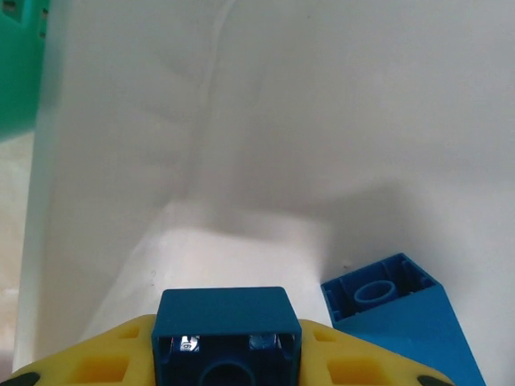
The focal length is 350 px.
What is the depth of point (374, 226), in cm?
12.6
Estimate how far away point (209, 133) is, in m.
0.128
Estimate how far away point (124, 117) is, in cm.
13.5
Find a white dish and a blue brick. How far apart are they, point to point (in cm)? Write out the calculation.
White dish: pixel (213, 128), depth: about 12.8 cm
Blue brick: pixel (222, 319), depth: about 7.6 cm
Offset in the image plane: about 5.4 cm
Depth offset = 12.8 - 7.6 = 5.2 cm
Straight-line distance = sqrt(offset in the image plane^2 + depth offset^2) = sqrt(5.4^2 + 5.2^2) = 7.5 cm
